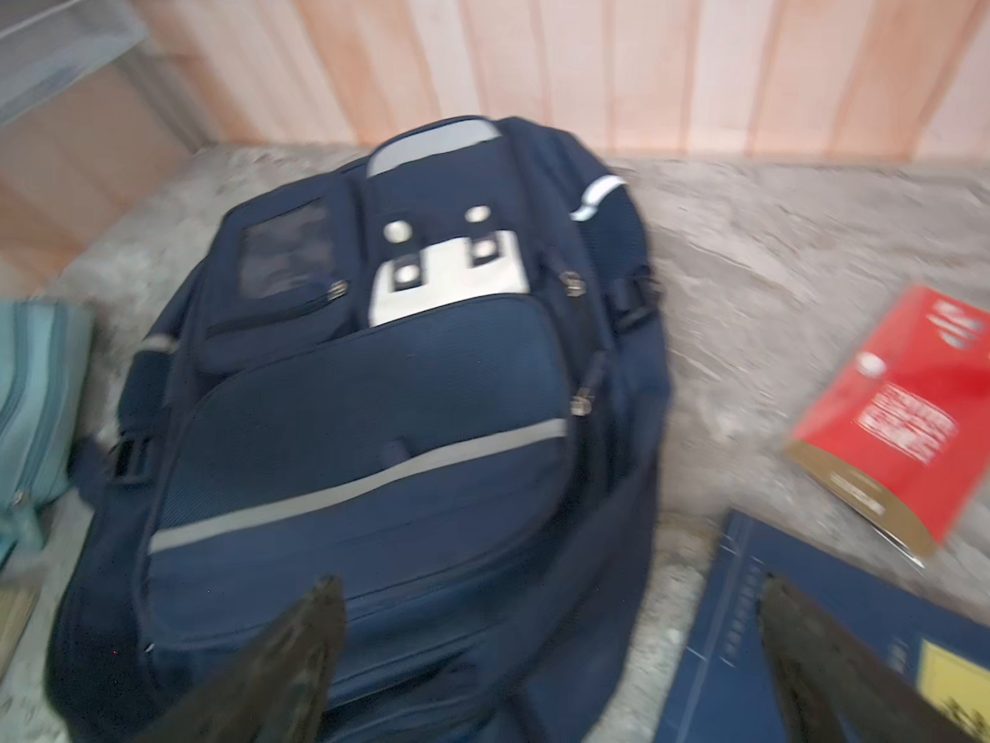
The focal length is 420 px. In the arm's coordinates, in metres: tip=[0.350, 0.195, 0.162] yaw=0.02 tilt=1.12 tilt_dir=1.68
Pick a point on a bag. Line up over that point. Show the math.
Bag: at (395, 399)
Where the gripper would land: (596, 646)
Offset right in the image ≈ -0.105 m
Offset up in the image ≈ 0.114 m
Image right, in the arm's axes = (cos(yaw), sin(yaw)) = (cos(0.02), sin(0.02)) = (1.000, 0.020)
Image up, in the arm's axes = (-sin(yaw), cos(yaw)) = (-0.020, 1.000)
Move = offset right · image right + offset up · image up = -0.105 · (1.000, 0.020) + 0.114 · (-0.020, 1.000) = (-0.107, 0.112) m
Target = tip + move = (0.350, 0.195) + (-0.107, 0.112) = (0.243, 0.307) m
Distance to move = √((-0.107)² + 0.112²) = 0.155 m
Lined up before moving (within 0.02 m)? 0.155 ≥ 0.02, so no
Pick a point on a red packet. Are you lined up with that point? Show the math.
Red packet: at (900, 436)
Where the gripper would land: (596, 646)
Offset right in the image ≈ 0.177 m
Offset up in the image ≈ 0.089 m
Image right, in the arm's axes = (cos(yaw), sin(yaw)) = (cos(0.02), sin(0.02)) = (1.000, 0.020)
Image up, in the arm's axes = (-sin(yaw), cos(yaw)) = (-0.020, 1.000)
Move = offset right · image right + offset up · image up = 0.177 · (1.000, 0.020) + 0.089 · (-0.020, 1.000) = (0.175, 0.093) m
Target = tip + move = (0.350, 0.195) + (0.175, 0.093) = (0.525, 0.288) m
Distance to move = √(0.175² + 0.093²) = 0.198 m
Lined up (within 0.02 m)? 0.198 ≥ 0.02, so no
